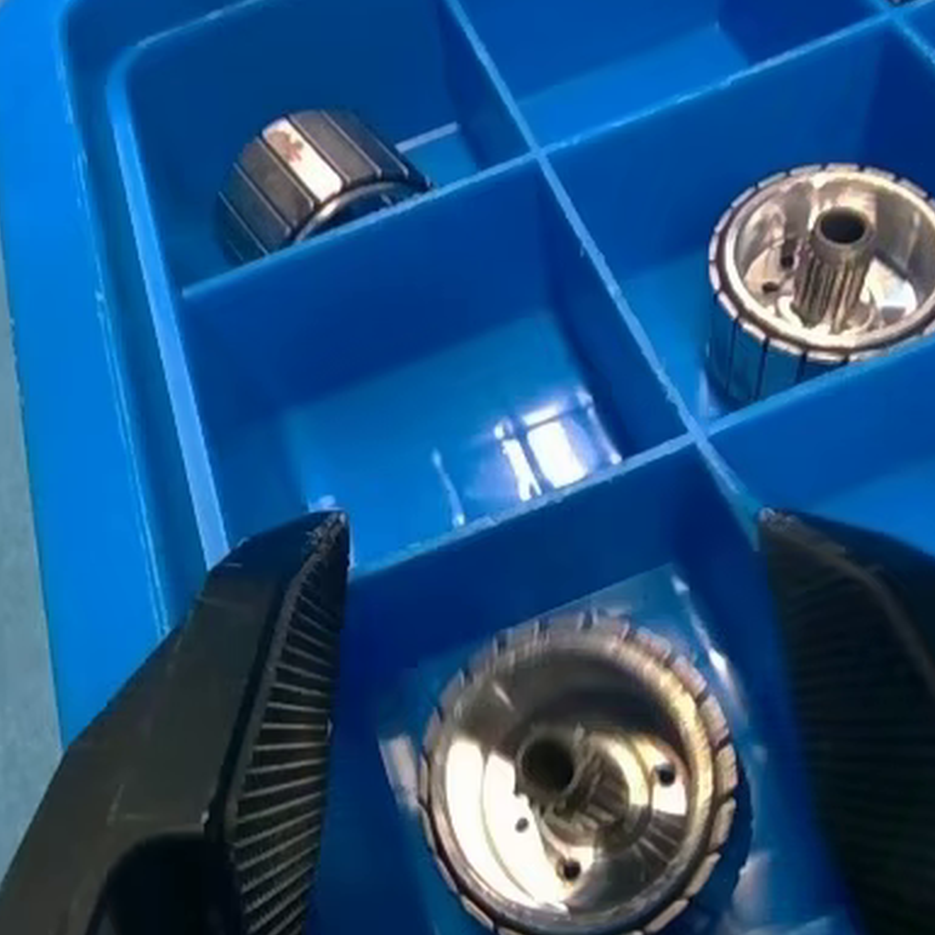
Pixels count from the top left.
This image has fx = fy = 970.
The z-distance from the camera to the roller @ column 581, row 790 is 0.107m.
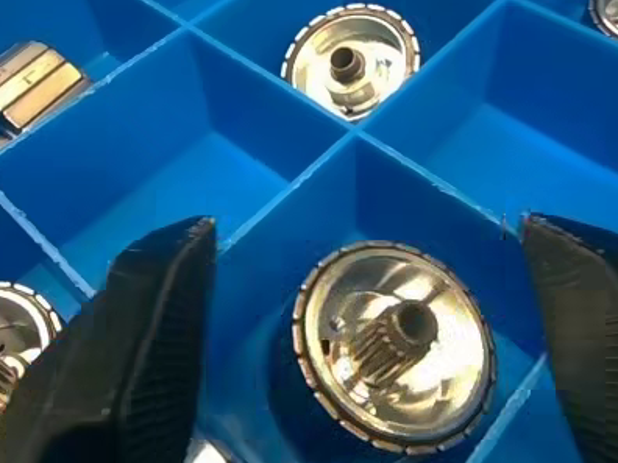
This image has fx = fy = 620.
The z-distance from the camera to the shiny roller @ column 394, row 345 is 0.101m.
